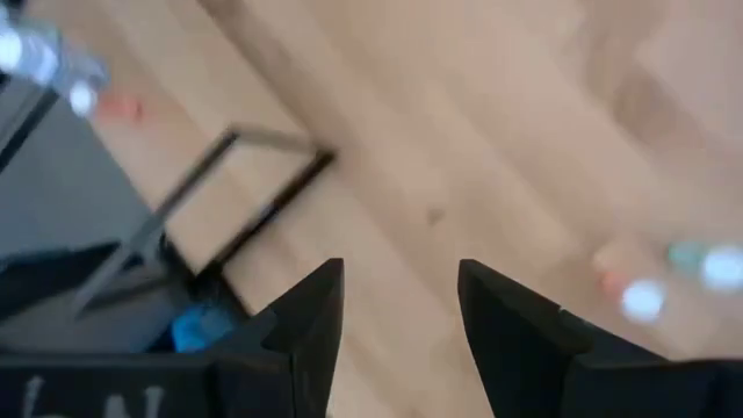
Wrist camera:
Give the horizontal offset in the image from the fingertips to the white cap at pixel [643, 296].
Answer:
Right by 7.7 in.
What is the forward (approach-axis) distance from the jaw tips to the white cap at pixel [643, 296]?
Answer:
Approximately 5.7 in.
